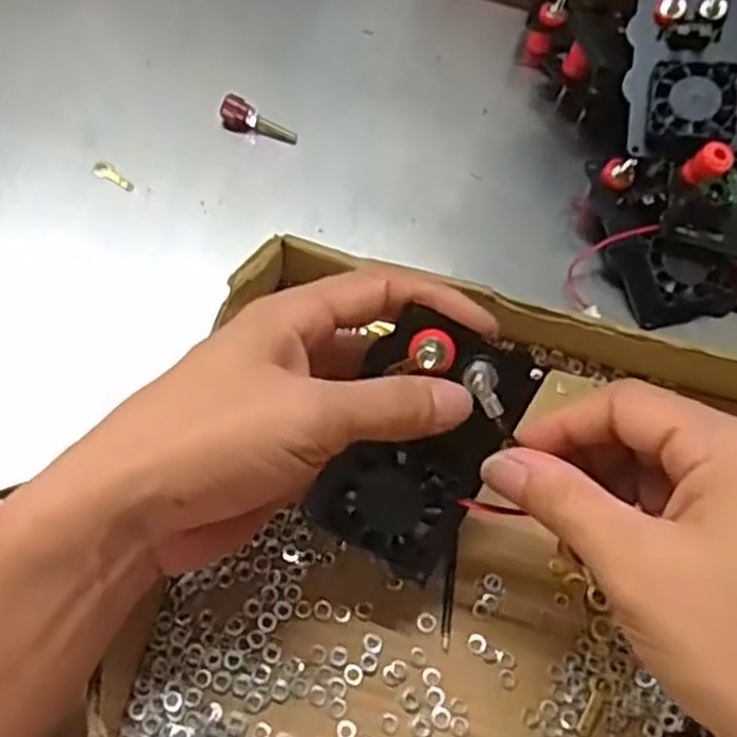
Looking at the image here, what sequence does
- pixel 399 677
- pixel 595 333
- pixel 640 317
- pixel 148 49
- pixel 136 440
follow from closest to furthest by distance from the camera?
pixel 136 440 < pixel 399 677 < pixel 595 333 < pixel 640 317 < pixel 148 49

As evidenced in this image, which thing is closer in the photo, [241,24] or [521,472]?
[521,472]

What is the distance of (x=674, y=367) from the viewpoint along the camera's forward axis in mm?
357

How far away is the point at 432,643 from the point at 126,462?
0.491ft

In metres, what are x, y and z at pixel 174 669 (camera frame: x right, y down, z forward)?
(-0.071, 0.111, 0.287)

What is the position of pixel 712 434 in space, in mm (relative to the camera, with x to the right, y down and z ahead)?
(96, 19, 227)

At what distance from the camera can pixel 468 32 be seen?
485 millimetres

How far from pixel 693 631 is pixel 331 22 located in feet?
1.318

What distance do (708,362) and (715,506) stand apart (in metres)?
0.152

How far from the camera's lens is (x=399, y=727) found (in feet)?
0.949

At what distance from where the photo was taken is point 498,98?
463mm

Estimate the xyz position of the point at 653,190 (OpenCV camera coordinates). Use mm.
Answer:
(142, -89, 404)

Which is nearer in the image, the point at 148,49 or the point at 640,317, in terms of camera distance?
the point at 640,317

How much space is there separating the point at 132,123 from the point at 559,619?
0.324m

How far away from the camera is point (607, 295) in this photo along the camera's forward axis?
0.398m

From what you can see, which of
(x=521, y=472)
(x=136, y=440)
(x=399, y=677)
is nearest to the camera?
(x=136, y=440)

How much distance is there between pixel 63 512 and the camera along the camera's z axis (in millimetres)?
217

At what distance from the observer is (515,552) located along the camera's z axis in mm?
328

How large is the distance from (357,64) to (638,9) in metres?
0.153

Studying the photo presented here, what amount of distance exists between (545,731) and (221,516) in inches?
6.08

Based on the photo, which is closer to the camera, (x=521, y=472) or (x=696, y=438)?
(x=696, y=438)

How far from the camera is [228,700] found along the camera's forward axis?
0.285 m

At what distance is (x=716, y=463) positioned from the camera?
22.3 cm
